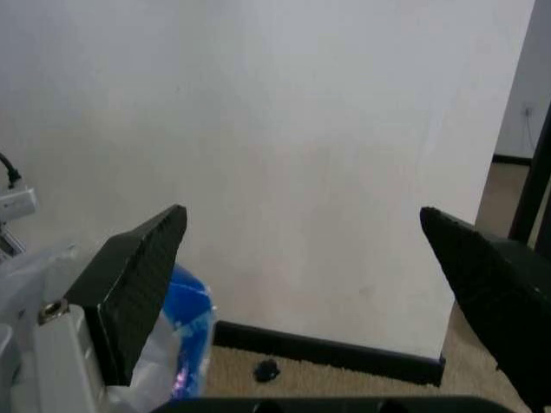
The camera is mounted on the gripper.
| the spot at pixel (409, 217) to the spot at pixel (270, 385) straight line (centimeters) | 38.3 |
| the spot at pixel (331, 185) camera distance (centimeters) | 54.2 |
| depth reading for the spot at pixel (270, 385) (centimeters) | 59.7 |
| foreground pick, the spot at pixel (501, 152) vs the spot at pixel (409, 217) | spot at pixel (409, 217) |
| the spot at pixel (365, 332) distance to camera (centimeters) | 61.9 |
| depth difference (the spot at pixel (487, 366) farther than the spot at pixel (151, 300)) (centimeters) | 58.5 |
